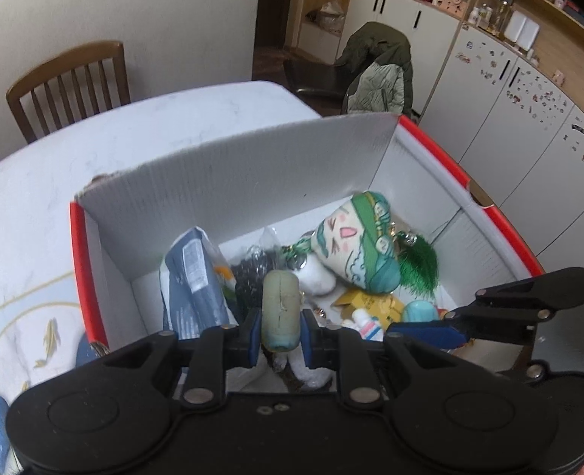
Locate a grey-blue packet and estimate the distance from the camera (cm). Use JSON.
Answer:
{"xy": [192, 278], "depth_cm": 16.6}

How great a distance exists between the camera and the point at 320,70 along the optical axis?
1288mm

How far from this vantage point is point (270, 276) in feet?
0.55

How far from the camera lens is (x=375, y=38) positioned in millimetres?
1057

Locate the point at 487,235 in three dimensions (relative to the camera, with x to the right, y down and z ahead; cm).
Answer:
(16.4, -0.4, 19.6)

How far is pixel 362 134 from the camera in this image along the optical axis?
0.24 m

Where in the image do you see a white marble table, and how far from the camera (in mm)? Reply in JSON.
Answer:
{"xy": [137, 134], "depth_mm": 332}

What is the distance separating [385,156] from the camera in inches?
10.93

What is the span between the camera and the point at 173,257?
0.18 meters

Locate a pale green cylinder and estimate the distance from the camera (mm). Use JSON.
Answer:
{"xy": [280, 308], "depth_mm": 152}

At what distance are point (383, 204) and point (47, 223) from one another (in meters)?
0.35

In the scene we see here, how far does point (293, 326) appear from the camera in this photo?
0.481 ft

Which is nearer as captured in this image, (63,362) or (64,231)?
(63,362)

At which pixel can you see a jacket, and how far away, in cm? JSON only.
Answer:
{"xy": [383, 74], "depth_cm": 98.8}

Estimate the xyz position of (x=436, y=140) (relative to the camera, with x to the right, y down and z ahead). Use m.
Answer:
(0.996, -0.672, 1.684)

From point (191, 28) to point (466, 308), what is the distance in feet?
3.89

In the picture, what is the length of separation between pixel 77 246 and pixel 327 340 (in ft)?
0.44

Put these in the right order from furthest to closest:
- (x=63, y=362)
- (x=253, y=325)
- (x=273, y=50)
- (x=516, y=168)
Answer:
1. (x=273, y=50)
2. (x=516, y=168)
3. (x=63, y=362)
4. (x=253, y=325)

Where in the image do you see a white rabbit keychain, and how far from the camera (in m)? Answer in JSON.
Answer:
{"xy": [366, 324], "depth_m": 0.174}

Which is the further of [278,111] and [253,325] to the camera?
[278,111]

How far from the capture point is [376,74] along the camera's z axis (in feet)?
3.27

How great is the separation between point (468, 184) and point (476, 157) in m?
1.69
